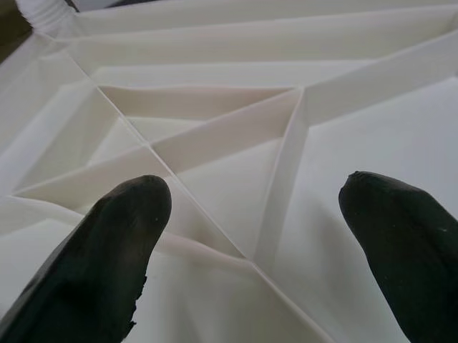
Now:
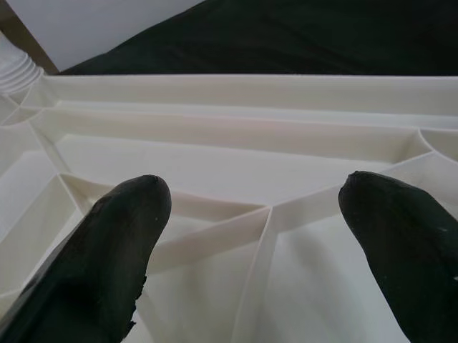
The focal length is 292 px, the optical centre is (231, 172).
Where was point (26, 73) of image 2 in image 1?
[58, 10]
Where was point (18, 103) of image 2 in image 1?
[54, 37]
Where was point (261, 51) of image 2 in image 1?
out of view
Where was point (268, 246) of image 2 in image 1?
[300, 130]
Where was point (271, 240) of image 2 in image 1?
[303, 125]
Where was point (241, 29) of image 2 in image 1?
out of view
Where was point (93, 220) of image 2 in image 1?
on the gripper
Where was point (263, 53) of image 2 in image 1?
out of view
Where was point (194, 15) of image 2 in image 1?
out of view
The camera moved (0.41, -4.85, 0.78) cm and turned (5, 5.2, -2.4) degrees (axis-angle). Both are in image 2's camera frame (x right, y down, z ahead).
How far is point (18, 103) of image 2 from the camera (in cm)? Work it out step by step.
Same point in image 1: (54, 37)
Lens distortion: small
Without the rotation = (54, 37) rotated by (-5, -5.2, 2.4) degrees = (29, 52)
Parallax in y = 52 - 103 = -51 px
Pixels from centre = 52 - 172 = -120 px
Depth = (focal length * move down - pixels from centre * move ahead) / parallax = (292 * (-4.85) - (-120) * 0.78) / (-51) = (-1416.2 - (-93.6)) / (-51) = -1322.6 / (-51) = 25.9 cm
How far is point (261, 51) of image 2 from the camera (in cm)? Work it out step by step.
Same point in image 1: out of view, so can't triangulate
Depth by eye ≈ 31.9 cm
